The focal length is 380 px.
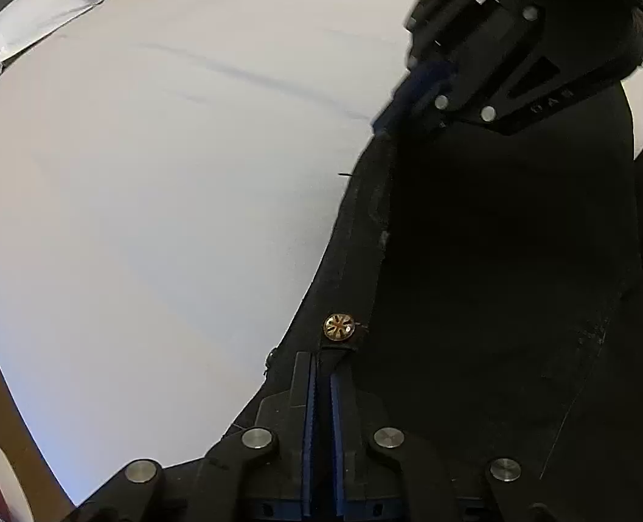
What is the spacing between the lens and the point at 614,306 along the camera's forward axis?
201 millimetres

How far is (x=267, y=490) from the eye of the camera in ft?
0.23

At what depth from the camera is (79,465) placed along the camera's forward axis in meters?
0.21

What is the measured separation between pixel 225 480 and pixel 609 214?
303mm

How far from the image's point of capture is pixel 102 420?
0.749 feet

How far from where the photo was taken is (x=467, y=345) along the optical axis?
19.1 cm

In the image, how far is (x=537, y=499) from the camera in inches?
2.25

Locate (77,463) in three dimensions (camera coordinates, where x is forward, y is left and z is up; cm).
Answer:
(21.0, 18.5, -14.9)

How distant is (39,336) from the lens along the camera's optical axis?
271 millimetres

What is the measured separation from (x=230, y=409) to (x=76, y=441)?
133 millimetres

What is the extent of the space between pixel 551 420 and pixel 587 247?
0.403 ft

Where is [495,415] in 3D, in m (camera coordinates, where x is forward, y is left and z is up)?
(0.174, -0.093, -0.081)

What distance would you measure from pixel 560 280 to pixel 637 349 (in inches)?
3.24

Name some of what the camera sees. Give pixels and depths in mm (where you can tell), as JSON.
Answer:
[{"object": "white sheet", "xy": [163, 168]}, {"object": "brass button", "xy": [340, 326], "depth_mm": 120}, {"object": "white pillow", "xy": [28, 28]}]

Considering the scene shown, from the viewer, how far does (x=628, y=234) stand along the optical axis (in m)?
0.22

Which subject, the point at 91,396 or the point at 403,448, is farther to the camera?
the point at 91,396

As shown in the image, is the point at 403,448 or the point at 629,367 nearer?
the point at 403,448

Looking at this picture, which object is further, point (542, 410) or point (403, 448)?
point (542, 410)
